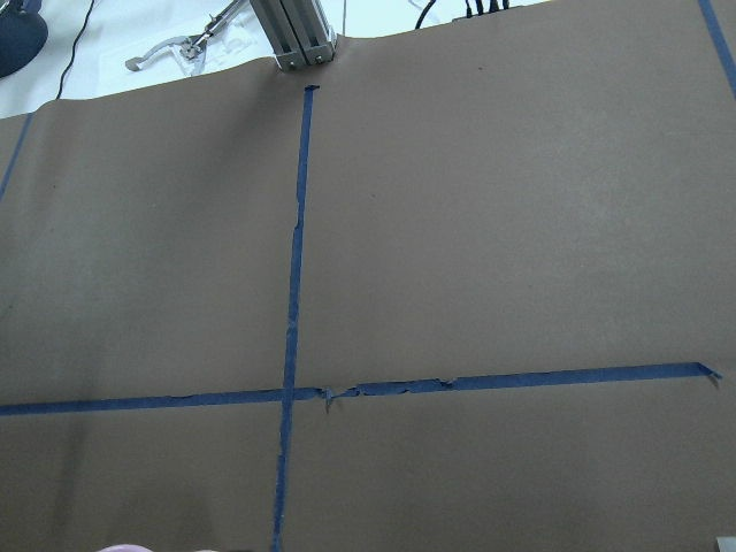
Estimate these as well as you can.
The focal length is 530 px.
Operator: Which one is closer to the lens, pixel (386, 184) or pixel (20, 242), in this image?
Robot: Pixel (386, 184)
Operator: camera to pixel (198, 441) distance pls
Report lengths in mm.
Robot: Approximately 441 millimeters
Operator: Estimate, in the real 3D scene, the distance from pixel (496, 237) to pixel (112, 315). Report lengths in mm.
Robot: Approximately 375 millimeters
Operator: Compute the depth of pixel (574, 64) in camera coordinates. Report lengths in mm.
Robot: Approximately 514 millimeters
Operator: Pixel (386, 184) is how far from pixel (50, 330)? Report lengths in mm.
Robot: Approximately 369 millimeters
Operator: How far back from the lens is pixel (496, 237)? Report lengths in mm.
Robot: Approximately 454 millimeters
Operator: Guess how far pixel (112, 315) is from the lens. Report lengths in mm.
Robot: Approximately 523 millimeters
Operator: So how far is pixel (574, 64) from pixel (20, 242)? Report lengths in mm.
Robot: Approximately 625 millimeters
